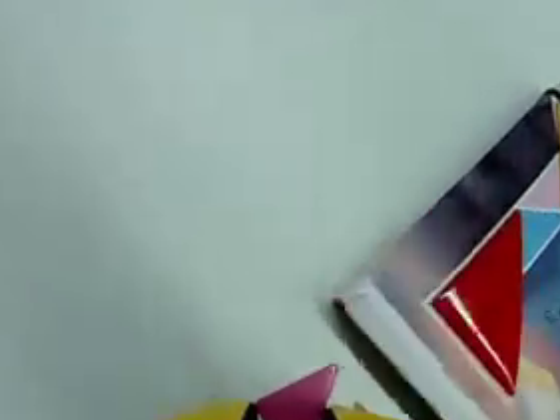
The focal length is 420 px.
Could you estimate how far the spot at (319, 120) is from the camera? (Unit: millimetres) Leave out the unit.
198

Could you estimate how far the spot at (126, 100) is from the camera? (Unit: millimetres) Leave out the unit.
202

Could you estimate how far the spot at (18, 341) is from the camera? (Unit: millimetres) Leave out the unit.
177

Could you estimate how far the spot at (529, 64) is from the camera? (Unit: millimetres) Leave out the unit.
207

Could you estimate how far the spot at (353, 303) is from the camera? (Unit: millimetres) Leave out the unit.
162

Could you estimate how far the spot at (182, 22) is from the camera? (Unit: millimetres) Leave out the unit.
211

